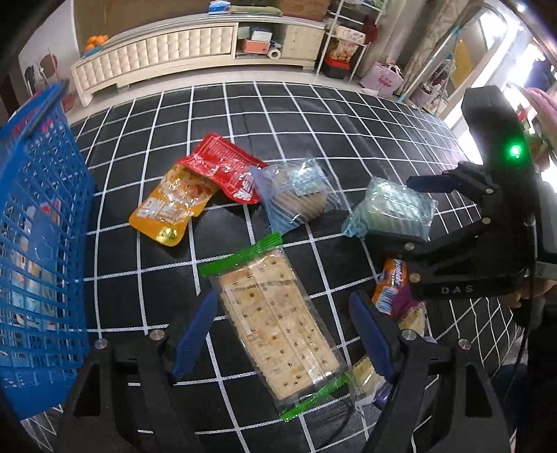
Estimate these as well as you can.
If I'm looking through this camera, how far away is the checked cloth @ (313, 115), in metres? Depth: 0.266 metres.
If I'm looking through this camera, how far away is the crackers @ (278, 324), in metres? Depth: 0.137 metres.
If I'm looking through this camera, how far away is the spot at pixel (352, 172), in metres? Depth: 0.230 metres.
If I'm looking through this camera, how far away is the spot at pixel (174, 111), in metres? Depth: 0.230 metres.
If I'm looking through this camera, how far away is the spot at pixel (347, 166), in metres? Depth: 0.233 metres.
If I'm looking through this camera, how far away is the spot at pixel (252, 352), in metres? Depth: 0.127 metres.
